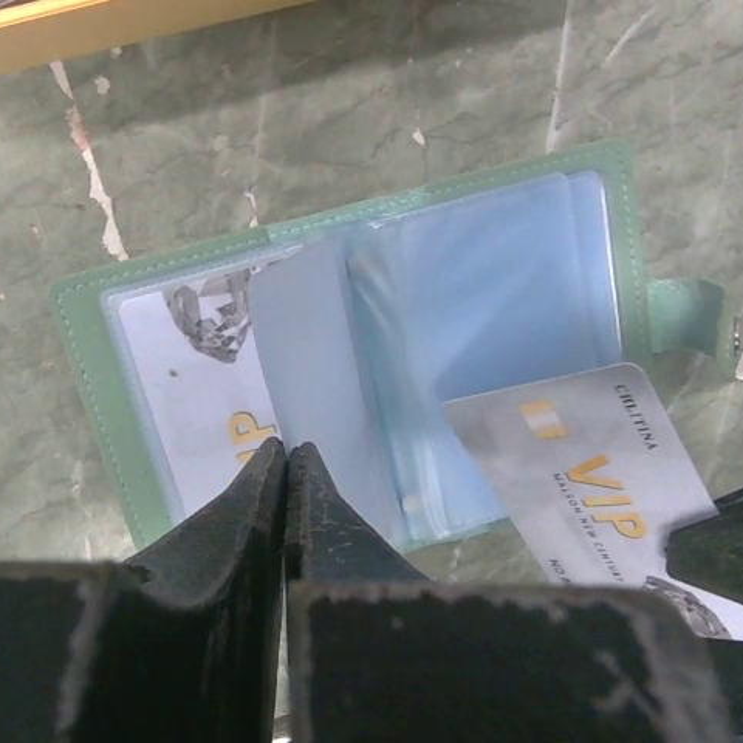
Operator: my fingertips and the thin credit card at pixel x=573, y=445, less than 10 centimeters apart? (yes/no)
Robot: yes
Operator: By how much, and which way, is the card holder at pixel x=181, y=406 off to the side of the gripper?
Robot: left by 3.2 centimeters
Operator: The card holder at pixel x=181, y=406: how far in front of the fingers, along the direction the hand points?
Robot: roughly 3.0 centimeters
